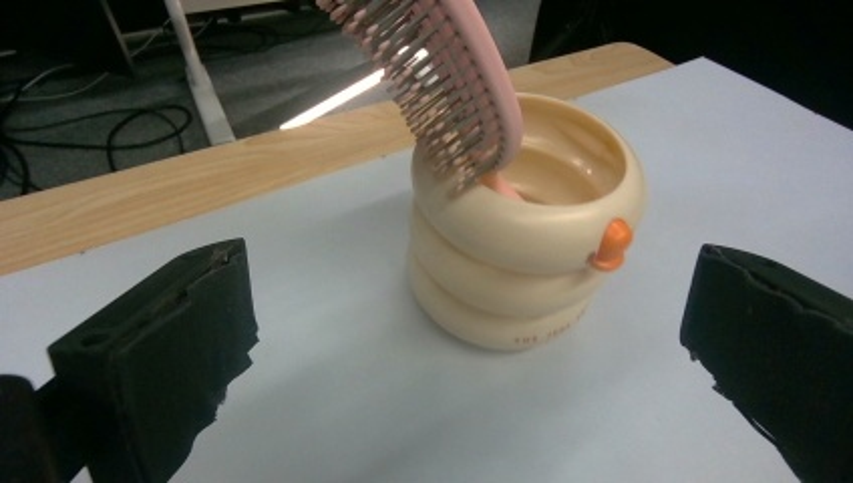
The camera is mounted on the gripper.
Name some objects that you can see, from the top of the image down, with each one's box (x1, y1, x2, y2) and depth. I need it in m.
1. pink hairbrush: [318, 0, 521, 189], 0.132 m
2. cream ribbed cup: [408, 95, 646, 350], 0.182 m

